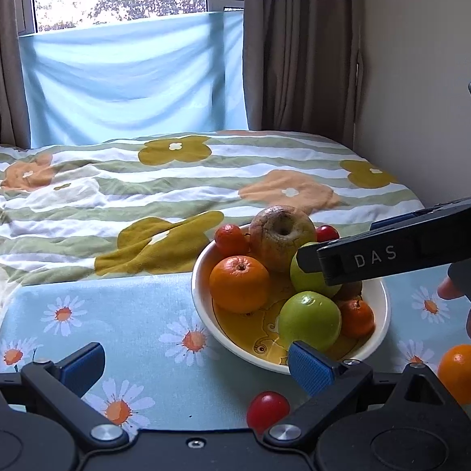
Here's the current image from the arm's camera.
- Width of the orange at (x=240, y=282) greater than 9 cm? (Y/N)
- N
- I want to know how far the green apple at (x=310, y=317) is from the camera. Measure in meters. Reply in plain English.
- The green apple at (x=310, y=317) is at a depth of 0.216 m.
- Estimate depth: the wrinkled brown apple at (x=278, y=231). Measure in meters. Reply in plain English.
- The distance from the camera to the wrinkled brown apple at (x=278, y=231) is 0.290 m.
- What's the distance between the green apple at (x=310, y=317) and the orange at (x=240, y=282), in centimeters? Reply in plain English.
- Measured in 3D, the distance from the green apple at (x=310, y=317) to the orange at (x=240, y=282) is 7.2 cm.
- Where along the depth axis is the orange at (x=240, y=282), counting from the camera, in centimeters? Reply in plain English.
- In camera coordinates, the orange at (x=240, y=282) has a depth of 26.3 cm.
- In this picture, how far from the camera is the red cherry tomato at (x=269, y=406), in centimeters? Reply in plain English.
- From the lens, the red cherry tomato at (x=269, y=406) is about 20.1 cm away.
